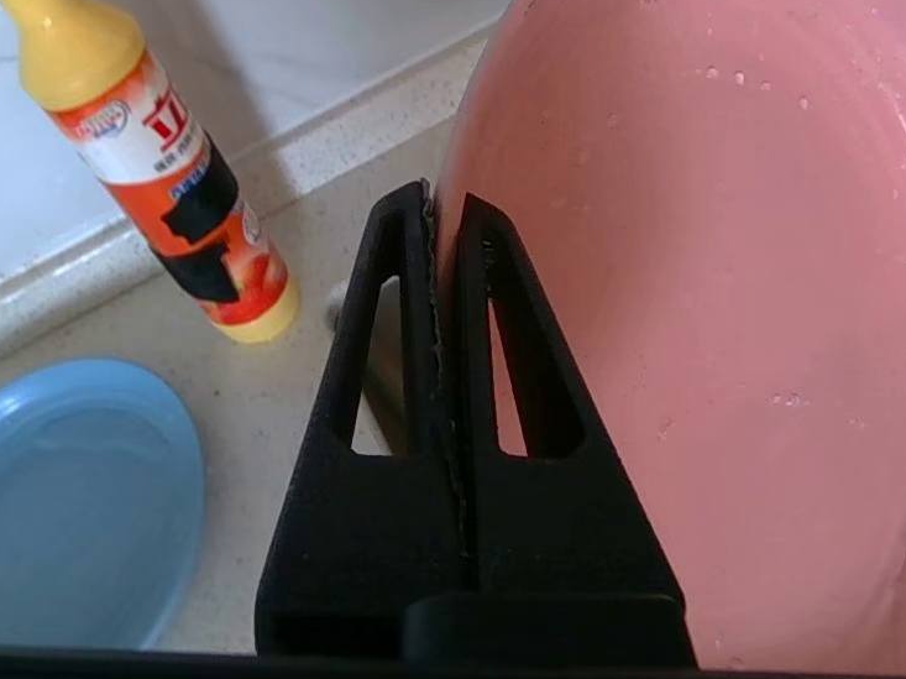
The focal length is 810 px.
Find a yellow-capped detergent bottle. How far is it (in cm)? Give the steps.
Pixel: (152, 158)
Edges: (98, 180), (188, 109)
Apparent span = sqrt((188 - 98)**2 + (180 - 109)**2) = 115 px
True span ~ 5.7 cm
Distance from the camera = focal length * true span / apparent span = 810 * 5.7 / 115 = 40.1 cm
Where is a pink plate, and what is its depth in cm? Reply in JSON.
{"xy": [765, 262], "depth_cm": 19.7}
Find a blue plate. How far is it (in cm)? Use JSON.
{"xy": [33, 505], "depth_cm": 45.9}
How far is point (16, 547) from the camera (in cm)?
44.1
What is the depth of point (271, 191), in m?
0.556
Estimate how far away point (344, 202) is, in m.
0.543
